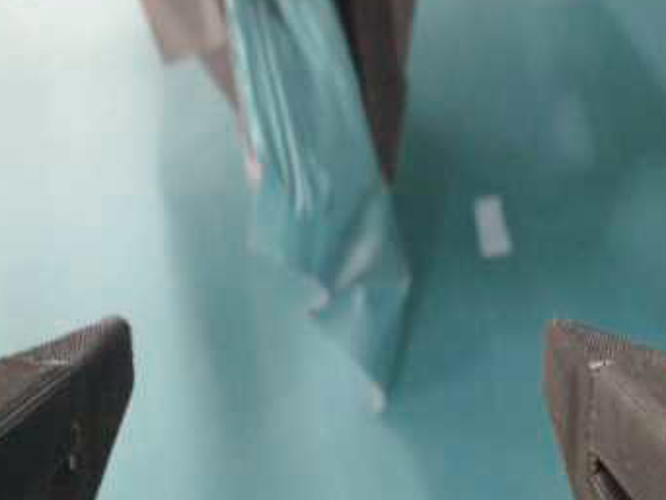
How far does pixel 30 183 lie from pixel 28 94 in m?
0.032

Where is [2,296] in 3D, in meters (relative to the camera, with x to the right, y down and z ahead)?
(-0.103, 0.015, 0.397)

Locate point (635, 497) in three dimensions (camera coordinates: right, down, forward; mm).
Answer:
(28, 23, 114)

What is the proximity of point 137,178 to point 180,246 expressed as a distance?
0.028 m

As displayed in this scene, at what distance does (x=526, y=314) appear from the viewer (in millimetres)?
385

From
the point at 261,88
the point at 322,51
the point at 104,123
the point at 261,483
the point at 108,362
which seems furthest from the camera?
the point at 104,123

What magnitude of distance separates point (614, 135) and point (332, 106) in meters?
0.163

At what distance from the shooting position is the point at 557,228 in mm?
395

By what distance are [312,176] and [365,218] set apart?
4.5 centimetres

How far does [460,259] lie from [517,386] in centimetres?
4.4

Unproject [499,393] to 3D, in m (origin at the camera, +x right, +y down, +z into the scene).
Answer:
(0.050, 0.043, 0.377)

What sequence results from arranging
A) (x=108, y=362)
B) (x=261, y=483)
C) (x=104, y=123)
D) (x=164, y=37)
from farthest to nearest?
(x=104, y=123)
(x=261, y=483)
(x=164, y=37)
(x=108, y=362)

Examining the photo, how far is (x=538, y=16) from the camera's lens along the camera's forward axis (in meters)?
0.421

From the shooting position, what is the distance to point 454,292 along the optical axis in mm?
389

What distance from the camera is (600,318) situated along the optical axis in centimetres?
38.4

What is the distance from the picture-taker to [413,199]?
0.402 m

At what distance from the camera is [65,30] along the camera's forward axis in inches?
16.92

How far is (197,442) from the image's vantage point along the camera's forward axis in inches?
14.84

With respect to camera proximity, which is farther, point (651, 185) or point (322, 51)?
point (651, 185)

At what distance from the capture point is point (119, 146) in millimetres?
413

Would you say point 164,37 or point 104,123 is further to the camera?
point 104,123

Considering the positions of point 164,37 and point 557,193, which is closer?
point 164,37

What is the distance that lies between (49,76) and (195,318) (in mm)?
100
